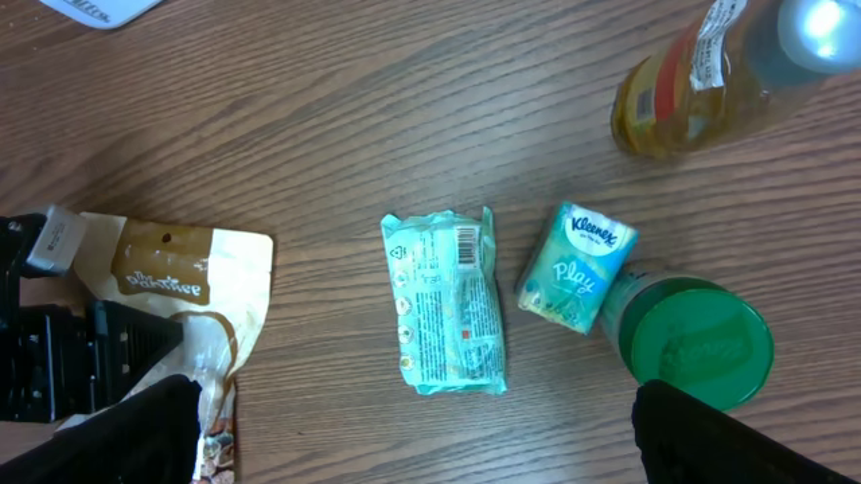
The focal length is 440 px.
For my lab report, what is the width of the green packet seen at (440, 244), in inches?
Around 2.7 in.

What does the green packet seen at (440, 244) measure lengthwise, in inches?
Around 4.7 in.

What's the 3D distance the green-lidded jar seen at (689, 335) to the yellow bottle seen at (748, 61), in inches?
Around 5.1 in.

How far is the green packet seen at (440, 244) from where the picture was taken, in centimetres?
Around 29.2 cm.

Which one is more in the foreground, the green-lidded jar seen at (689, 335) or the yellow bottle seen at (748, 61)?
The yellow bottle.

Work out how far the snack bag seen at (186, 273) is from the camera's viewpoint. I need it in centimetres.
Around 34.8 cm.

